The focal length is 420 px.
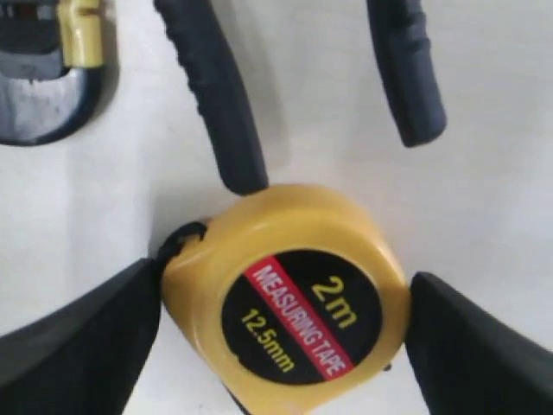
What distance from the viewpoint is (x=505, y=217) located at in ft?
0.40

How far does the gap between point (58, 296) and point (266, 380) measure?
2.62 inches

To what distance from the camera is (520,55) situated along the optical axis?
105 mm

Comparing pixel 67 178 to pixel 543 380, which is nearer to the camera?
pixel 543 380

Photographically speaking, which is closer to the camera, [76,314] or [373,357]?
[76,314]

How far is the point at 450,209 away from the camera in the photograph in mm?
120

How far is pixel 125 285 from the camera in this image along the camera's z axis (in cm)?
9.7

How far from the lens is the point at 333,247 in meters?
0.10

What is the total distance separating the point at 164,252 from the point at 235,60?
0.05 metres

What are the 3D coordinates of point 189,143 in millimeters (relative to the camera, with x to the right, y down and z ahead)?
(-23, -12, 112)

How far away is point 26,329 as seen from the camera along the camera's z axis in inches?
3.03

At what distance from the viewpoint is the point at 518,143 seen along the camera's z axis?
0.11m

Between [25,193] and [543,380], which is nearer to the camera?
[543,380]

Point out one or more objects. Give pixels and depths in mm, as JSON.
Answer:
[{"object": "yellow tape measure", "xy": [295, 293], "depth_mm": 105}]

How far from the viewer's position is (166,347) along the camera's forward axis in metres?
0.14

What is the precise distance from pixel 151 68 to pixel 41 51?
0.02 metres

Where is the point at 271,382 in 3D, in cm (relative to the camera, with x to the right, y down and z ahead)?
(-0.1, 5.1, 11.4)
